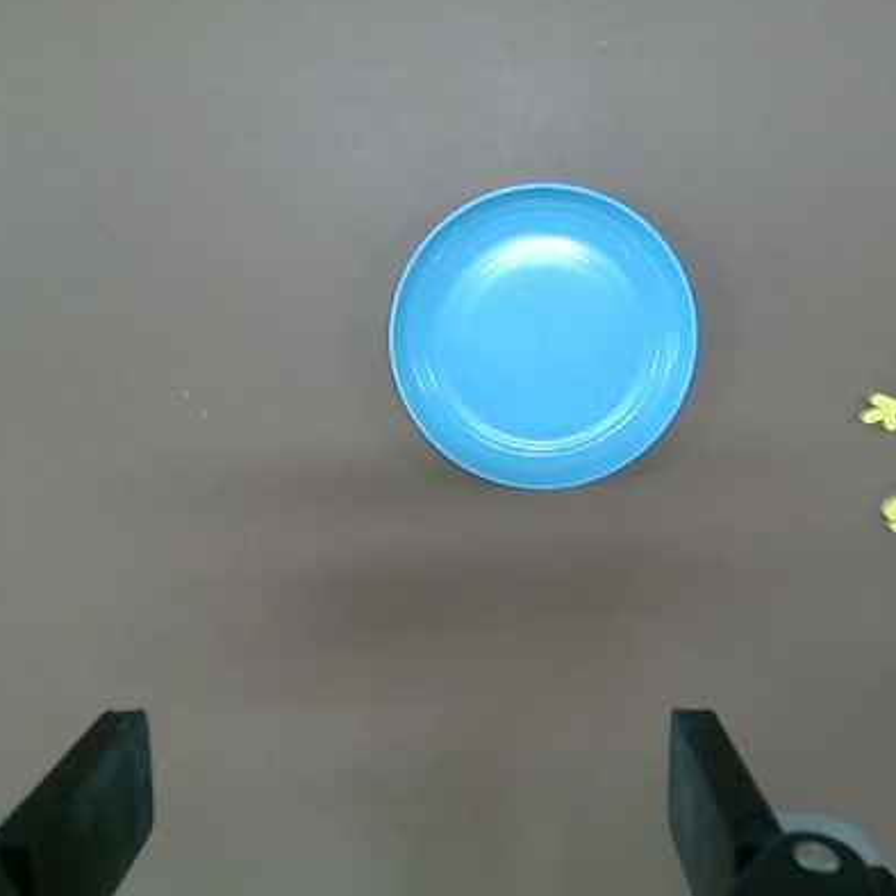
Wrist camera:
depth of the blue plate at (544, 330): 58.4 cm
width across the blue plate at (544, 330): 19.6 cm
